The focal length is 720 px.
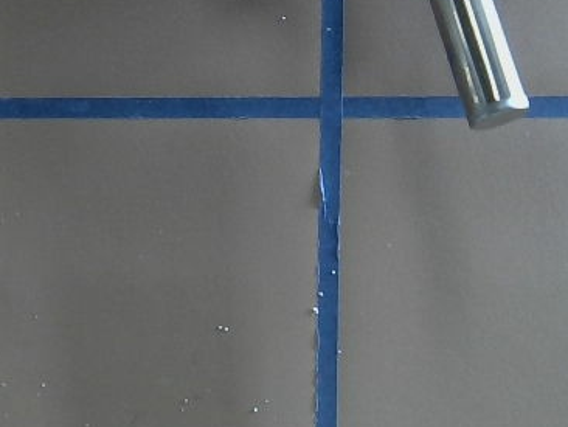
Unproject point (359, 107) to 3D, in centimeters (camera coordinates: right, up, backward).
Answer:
(3.5, 4.9, -33.6)

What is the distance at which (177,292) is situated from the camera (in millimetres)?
342

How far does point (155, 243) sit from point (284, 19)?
0.121 meters

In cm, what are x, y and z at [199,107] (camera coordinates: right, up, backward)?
(-4.0, 5.0, -34.1)

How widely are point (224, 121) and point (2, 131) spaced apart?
0.108 metres

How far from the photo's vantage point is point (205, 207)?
341mm

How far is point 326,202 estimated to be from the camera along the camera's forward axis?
0.337m

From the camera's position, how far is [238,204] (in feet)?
1.116

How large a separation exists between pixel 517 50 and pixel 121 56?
0.604 feet

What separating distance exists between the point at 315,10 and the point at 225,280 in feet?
0.437

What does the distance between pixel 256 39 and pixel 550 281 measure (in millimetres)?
177

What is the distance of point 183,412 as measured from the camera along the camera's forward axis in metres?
0.342

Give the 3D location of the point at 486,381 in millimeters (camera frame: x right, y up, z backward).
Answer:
(94, -78, -331)

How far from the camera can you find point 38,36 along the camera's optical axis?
348 millimetres

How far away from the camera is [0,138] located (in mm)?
349

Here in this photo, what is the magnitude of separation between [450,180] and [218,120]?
0.369 ft

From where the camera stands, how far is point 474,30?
8.83 inches

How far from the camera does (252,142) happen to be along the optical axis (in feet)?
1.115
